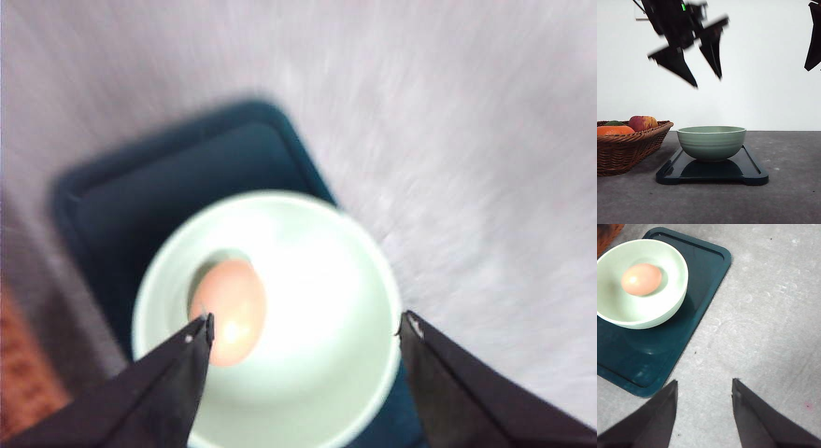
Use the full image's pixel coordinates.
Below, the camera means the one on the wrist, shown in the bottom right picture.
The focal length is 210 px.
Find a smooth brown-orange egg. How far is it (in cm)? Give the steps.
Position in the image: (641, 279)
Edges: (621, 279), (661, 279)
Span in the image = 661 - 621 = 40 px
Physical span ~ 5.8 cm
Distance = focal length * physical span / span in the image = 210 * 5.8 / 40 = 30.4 cm
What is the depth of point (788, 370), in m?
0.28
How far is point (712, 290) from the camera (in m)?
0.33
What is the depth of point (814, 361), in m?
0.28
